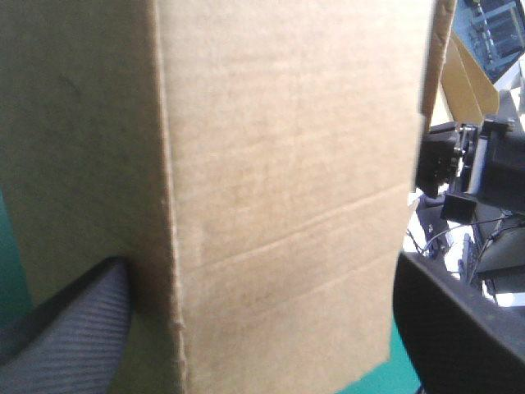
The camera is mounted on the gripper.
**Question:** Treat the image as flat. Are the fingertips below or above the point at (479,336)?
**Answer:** above

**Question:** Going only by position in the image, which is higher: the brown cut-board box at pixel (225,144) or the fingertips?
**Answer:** the brown cut-board box at pixel (225,144)

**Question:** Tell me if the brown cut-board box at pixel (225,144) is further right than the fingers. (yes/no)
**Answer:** no

